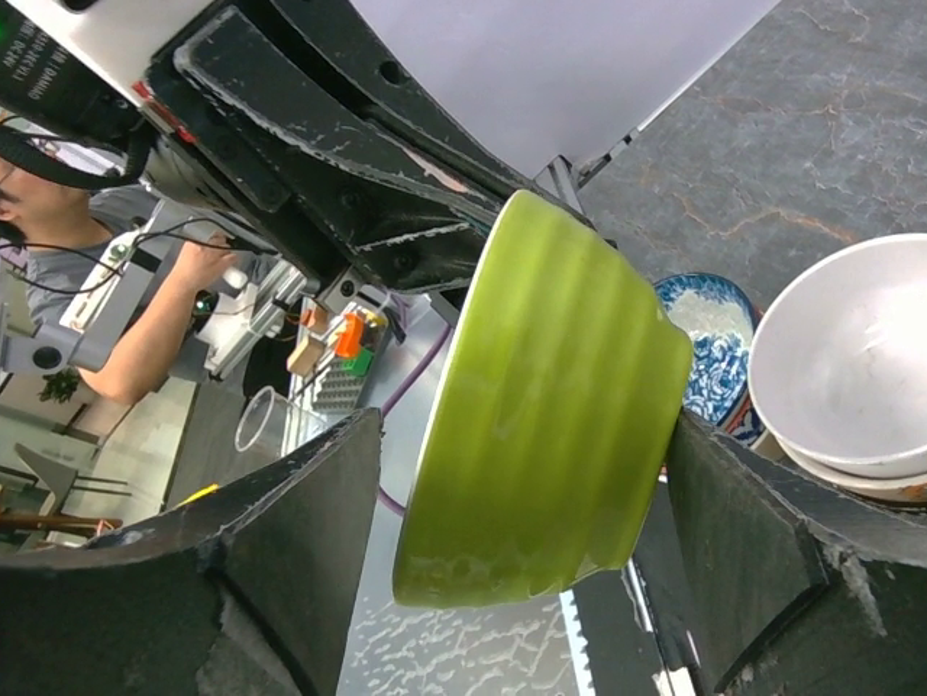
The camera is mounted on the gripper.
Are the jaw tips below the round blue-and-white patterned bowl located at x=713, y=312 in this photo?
yes

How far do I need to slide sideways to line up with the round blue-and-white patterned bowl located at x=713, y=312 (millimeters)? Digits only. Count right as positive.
+112

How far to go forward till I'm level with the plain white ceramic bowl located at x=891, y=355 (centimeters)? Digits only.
10.5

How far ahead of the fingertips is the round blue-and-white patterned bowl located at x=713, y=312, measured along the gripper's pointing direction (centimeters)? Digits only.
17.4

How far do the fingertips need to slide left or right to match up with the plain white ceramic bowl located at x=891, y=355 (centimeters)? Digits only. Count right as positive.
+17.6

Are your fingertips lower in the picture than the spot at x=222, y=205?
yes

